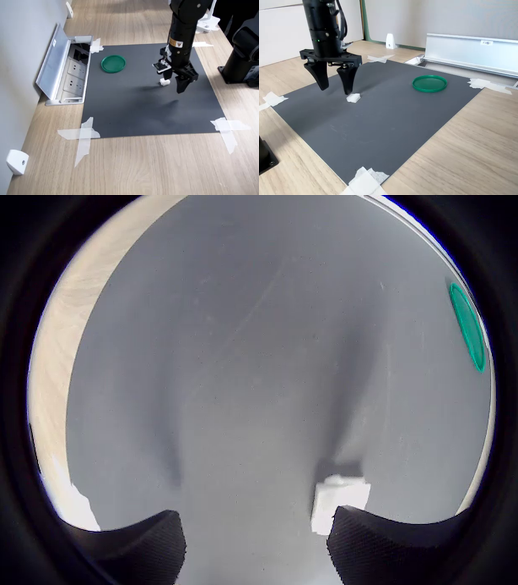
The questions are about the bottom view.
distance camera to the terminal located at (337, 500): 8.7 cm
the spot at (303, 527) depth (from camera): 9.6 cm
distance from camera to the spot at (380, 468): 9.5 cm
